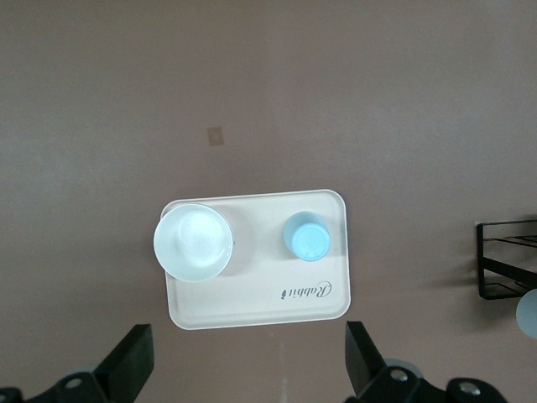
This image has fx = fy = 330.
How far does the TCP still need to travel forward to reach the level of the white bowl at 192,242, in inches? Approximately 14.4 inches.
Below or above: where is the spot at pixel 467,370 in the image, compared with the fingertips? Below.
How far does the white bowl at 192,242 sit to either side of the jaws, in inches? Left: 4.7 inches.
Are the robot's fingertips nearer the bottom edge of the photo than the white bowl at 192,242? Yes.
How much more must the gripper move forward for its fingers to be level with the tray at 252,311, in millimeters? Approximately 381 millimeters.
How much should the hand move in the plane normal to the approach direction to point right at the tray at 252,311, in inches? Left: 0.9 inches and down: 6.1 inches.
